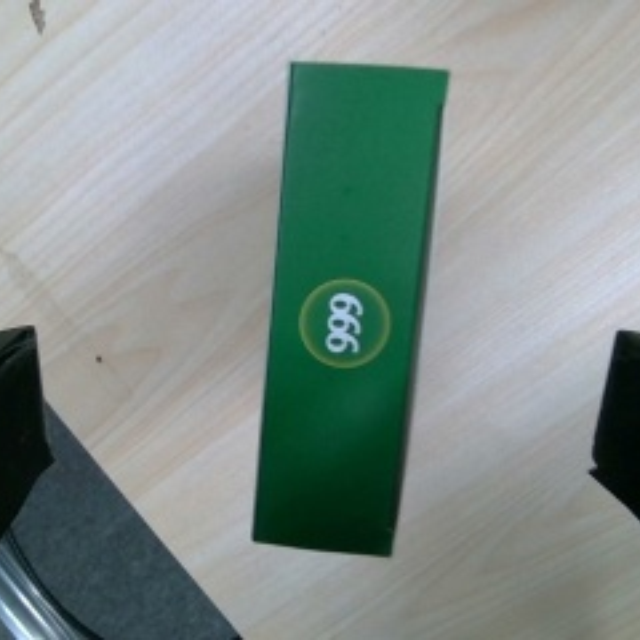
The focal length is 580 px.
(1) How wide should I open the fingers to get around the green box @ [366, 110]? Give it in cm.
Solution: ~3 centimeters
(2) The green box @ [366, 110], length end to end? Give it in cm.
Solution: ~9 centimeters
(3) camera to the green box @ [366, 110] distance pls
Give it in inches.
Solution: ~4 inches
